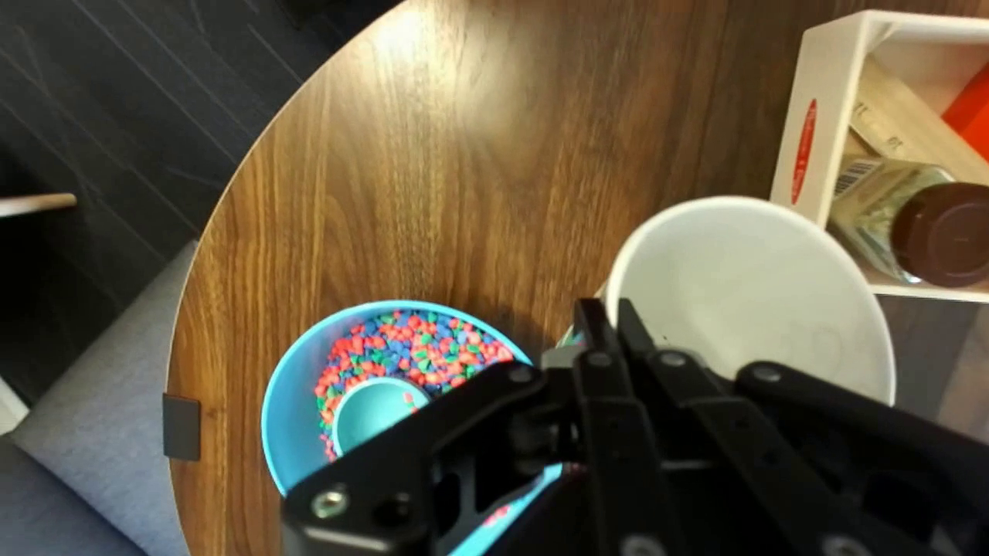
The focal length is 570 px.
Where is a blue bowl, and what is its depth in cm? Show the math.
Location: (372, 408)
Endpoints: (331, 431), (411, 383)
Size in the image = √((411 − 331)² + (431 − 383)²) = 93 px
Actual size ≈ 5.8 cm
Depth = focal length × actual size / size in the image = 570 × 5.8 / 93 = 35.5 cm
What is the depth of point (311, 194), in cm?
35.8
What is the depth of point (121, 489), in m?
1.250
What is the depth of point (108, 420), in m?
1.210
